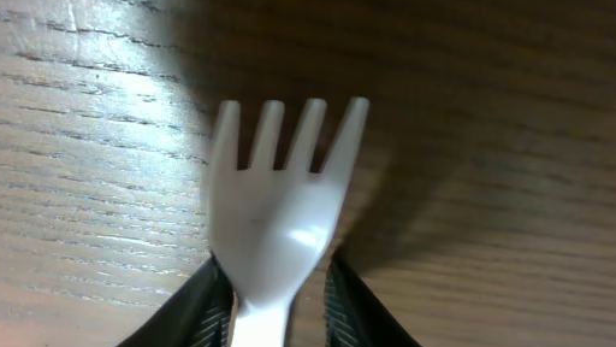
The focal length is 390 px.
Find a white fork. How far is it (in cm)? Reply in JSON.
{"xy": [272, 207], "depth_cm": 7.7}
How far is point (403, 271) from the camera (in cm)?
9.8
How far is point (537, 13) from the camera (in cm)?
5.4
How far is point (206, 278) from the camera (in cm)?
8.5
